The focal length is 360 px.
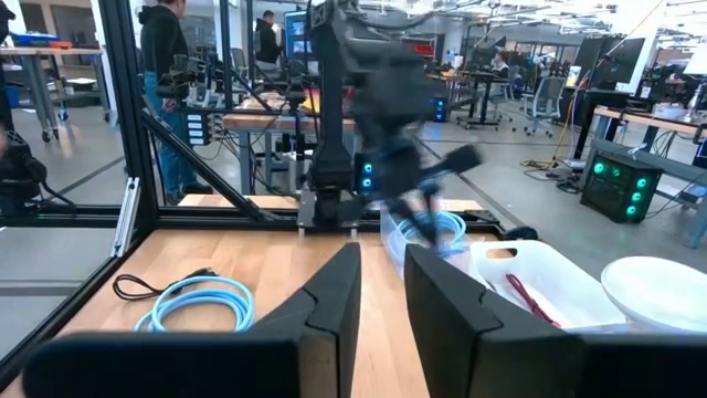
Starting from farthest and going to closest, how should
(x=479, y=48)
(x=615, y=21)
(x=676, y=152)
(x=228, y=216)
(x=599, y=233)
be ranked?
(x=479, y=48) > (x=615, y=21) > (x=676, y=152) > (x=599, y=233) > (x=228, y=216)

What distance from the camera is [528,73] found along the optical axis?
503.6 cm

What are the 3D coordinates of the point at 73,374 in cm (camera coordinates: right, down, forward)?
(-2.7, 1.7, 3.4)

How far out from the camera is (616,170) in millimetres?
3028

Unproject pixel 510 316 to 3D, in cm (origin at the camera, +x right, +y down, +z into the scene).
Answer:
(2.9, 2.1, 6.4)

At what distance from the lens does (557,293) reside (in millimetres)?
544

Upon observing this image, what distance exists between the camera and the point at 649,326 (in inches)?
12.09

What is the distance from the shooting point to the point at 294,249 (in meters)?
0.677

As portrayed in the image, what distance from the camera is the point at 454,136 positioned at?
16.915 ft

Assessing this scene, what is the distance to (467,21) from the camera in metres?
4.950

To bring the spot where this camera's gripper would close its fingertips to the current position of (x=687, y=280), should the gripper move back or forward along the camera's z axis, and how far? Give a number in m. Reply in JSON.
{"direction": "forward", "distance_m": 0.210}

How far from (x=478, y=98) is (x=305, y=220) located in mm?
5300

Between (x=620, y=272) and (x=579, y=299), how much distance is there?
19.1 cm

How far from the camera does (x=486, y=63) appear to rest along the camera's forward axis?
509.0 cm

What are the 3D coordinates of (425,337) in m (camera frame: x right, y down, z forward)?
(0.018, 0.034, 0.087)

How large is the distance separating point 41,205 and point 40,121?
15.367 feet

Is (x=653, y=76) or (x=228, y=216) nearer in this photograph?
(x=228, y=216)

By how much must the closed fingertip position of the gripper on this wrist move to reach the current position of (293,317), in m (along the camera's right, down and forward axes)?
(-0.021, 0.002, -0.047)

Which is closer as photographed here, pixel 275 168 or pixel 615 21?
pixel 275 168

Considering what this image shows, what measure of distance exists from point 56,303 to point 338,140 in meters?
0.503

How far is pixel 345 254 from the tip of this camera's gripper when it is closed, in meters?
0.019

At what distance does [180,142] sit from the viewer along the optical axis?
66.5 centimetres

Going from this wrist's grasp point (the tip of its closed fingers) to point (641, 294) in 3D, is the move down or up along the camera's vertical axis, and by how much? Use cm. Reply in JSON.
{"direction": "down", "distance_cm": 6.8}

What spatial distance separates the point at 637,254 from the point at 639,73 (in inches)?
78.44

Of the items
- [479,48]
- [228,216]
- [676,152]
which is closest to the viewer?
[228,216]

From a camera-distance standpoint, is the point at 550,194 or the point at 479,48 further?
the point at 479,48

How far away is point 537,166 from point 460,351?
470.4cm
